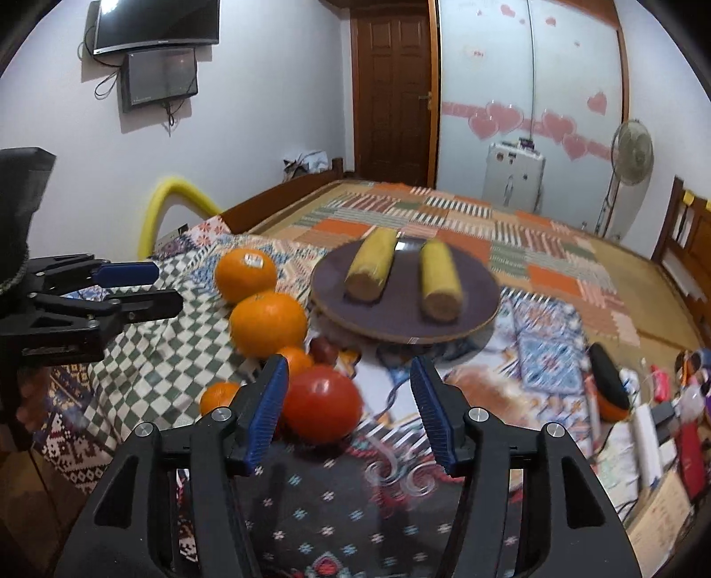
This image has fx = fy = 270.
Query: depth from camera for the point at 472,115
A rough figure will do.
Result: The z-distance from the camera to the point at 472,115 is 1.53 metres.
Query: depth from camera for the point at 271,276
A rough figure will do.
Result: The z-distance from the camera to the point at 271,276 is 0.27 metres.
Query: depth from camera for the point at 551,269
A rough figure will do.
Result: The z-distance from the camera to the point at 551,269 is 0.67 metres.
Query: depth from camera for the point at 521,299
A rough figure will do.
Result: The z-distance from the camera to the point at 521,299 is 0.28 metres.
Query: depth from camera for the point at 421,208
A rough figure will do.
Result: The z-distance from the camera to the point at 421,208 is 1.04 metres.
